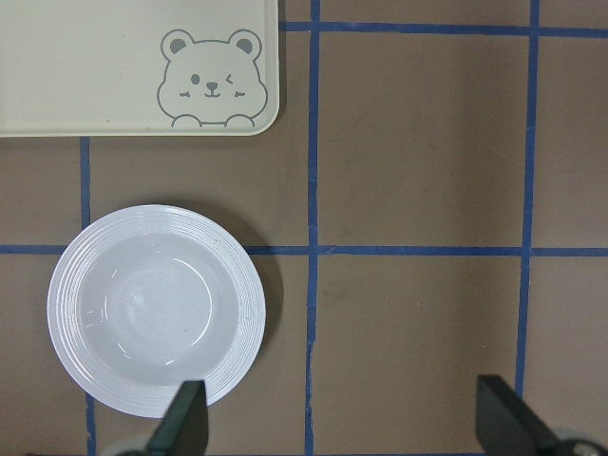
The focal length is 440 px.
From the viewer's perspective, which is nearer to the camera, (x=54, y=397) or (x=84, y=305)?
(x=84, y=305)

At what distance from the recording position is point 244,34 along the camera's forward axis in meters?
0.465

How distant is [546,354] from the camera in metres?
0.503

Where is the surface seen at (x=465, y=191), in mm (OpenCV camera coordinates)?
(175, -40, 486)

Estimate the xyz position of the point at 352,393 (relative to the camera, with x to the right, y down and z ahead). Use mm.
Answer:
(53, 188, 501)

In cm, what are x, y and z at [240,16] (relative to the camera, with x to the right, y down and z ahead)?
(-6.8, -22.2, 46.3)

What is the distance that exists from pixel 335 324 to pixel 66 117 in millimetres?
366

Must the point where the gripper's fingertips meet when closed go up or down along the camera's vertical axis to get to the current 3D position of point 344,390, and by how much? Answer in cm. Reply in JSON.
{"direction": "down", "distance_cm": 12.7}

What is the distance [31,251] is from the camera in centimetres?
48.0

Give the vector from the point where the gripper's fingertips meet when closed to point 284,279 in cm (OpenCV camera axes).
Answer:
(-3.6, 0.0, 32.9)

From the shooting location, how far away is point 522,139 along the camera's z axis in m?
0.483

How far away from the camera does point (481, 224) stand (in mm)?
490

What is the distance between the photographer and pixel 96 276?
463 millimetres

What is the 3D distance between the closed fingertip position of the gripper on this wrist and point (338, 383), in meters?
0.360

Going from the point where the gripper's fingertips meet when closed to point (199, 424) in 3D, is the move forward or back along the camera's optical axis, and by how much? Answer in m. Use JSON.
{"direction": "back", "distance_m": 0.022}

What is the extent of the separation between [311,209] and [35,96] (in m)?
0.315

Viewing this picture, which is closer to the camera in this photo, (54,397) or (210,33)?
(210,33)

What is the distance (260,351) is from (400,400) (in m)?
0.168

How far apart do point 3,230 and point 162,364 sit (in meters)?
0.226

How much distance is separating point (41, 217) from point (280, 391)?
32.5 cm

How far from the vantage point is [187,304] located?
0.483 m

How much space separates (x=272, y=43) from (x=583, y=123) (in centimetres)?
35.0

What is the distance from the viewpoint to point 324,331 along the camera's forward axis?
0.495m

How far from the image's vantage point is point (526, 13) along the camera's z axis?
47.3cm
